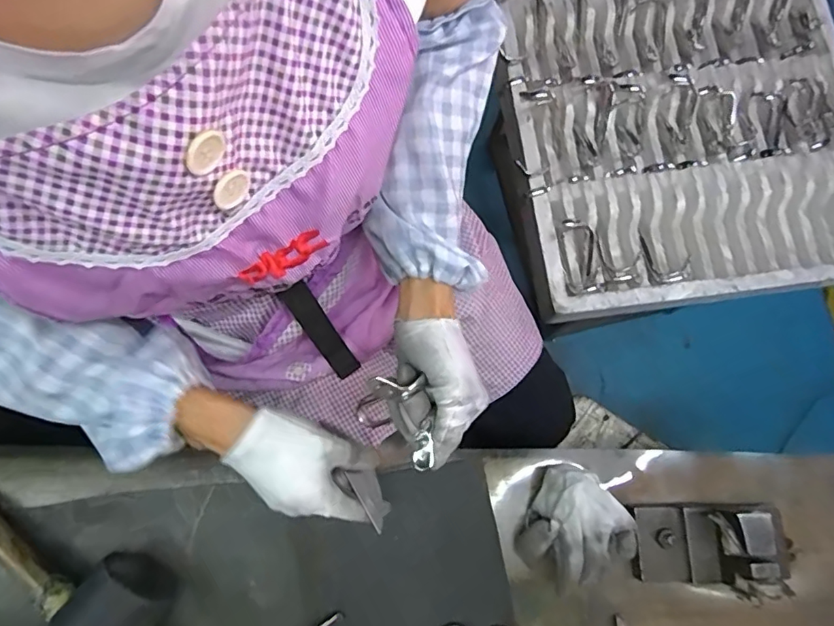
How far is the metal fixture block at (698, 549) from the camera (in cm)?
43.3
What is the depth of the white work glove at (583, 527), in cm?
44.0
